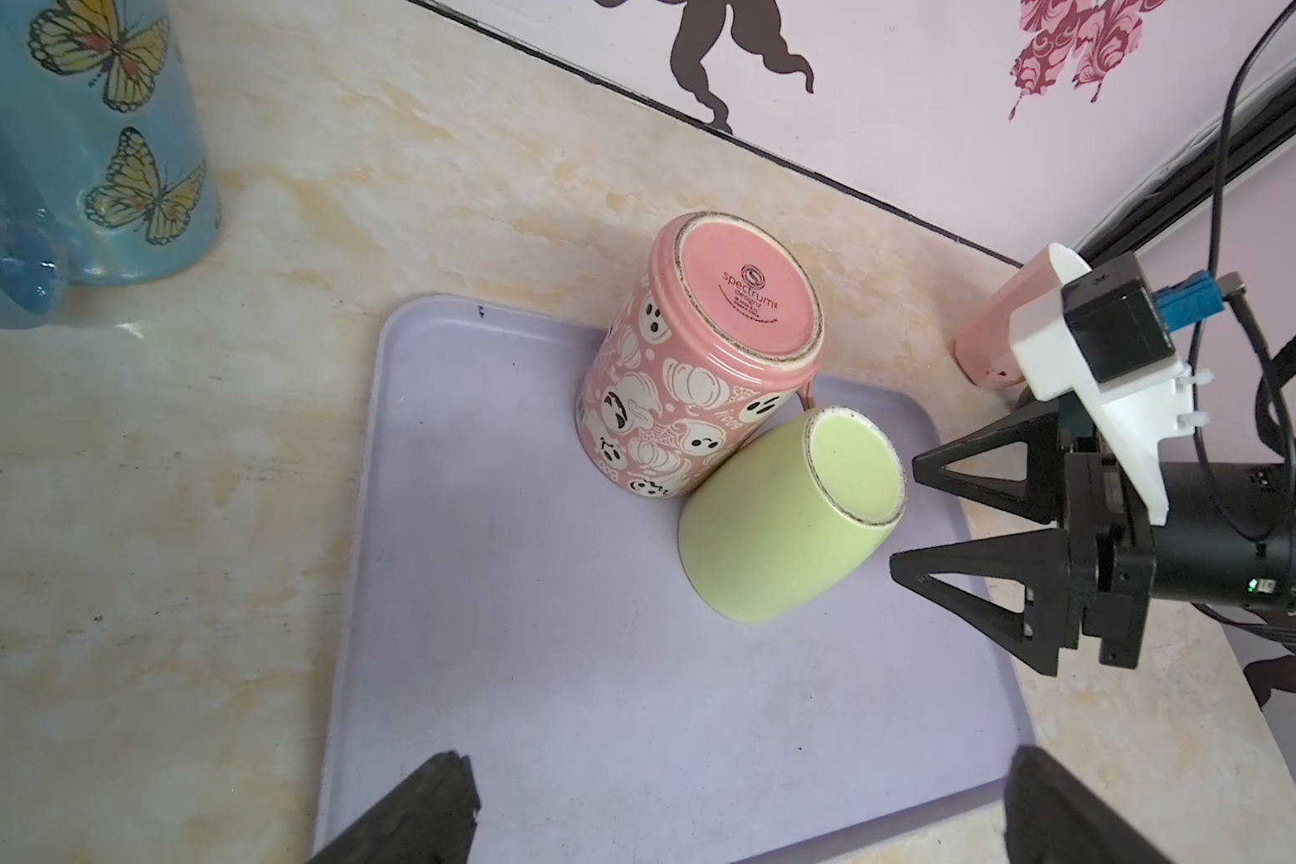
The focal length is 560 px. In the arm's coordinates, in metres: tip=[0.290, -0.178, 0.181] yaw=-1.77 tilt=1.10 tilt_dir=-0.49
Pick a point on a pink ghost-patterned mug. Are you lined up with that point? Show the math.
Pink ghost-patterned mug: at (697, 362)
Spot straight below the gripper: (532, 815)
Offset right in the image ≈ 0.015 m
Offset up in the image ≈ 0.139 m
Image right, in the arm's axes = (cos(yaw), sin(yaw)) = (cos(-1.77), sin(-1.77)) = (-0.198, -0.980)
Image up, in the arm's axes = (-sin(yaw), cos(yaw)) = (0.980, -0.198)
Move = offset right × image right + offset up × image up = 0.015 × (-0.198, -0.980) + 0.139 × (0.980, -0.198) = (0.133, -0.042) m
Goal = tip + move = (0.290, -0.178) + (0.133, -0.042) = (0.423, -0.220) m
Distance to move = √(0.133² + (-0.042)²) = 0.139 m
Lined up (within 0.02 m)? 0.139 ≥ 0.02, so no
